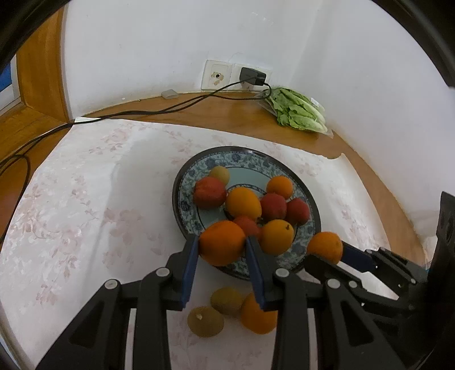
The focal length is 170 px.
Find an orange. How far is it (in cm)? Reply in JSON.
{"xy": [221, 242], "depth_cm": 11.3}
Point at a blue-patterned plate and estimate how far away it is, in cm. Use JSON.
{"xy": [252, 168], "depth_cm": 23.4}
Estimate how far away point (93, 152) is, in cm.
19.5
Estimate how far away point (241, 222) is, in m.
0.147
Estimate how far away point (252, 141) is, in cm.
29.8
